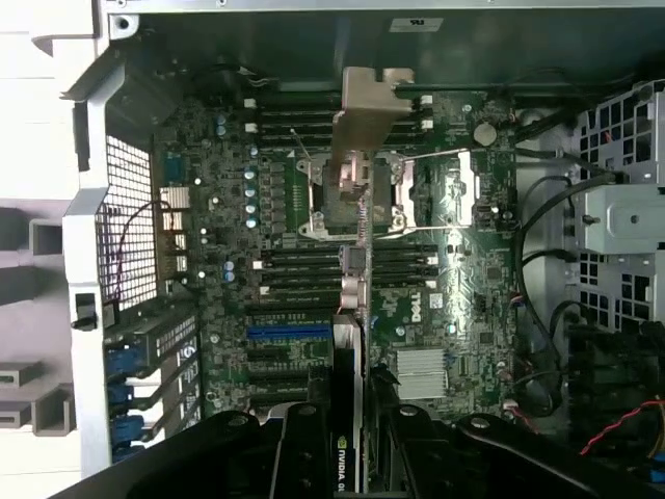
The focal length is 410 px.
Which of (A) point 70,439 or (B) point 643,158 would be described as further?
(A) point 70,439

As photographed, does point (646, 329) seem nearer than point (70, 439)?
Yes

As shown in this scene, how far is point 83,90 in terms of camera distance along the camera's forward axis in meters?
0.213

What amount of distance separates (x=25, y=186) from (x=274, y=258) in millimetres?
240

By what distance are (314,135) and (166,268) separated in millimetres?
167

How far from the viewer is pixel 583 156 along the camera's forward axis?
1.195ft

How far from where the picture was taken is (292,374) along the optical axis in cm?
36.3

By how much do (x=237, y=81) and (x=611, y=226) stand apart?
11.73 inches

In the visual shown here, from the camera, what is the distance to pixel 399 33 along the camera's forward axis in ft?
0.834

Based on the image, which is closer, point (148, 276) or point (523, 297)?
point (148, 276)

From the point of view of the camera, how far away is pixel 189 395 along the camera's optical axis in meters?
0.332

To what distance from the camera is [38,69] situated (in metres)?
0.364

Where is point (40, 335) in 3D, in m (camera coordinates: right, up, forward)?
(-0.269, -0.075, 0.373)

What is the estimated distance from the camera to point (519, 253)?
35.9 centimetres

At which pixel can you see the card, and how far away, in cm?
(349, 415), 13.7 cm

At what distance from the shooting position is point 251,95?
343 mm

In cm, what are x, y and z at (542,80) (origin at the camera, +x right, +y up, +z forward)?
(17.9, 14.7, 34.2)

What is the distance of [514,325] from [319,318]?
17.6cm

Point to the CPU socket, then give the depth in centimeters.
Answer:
(383, 204), 35.6 centimeters
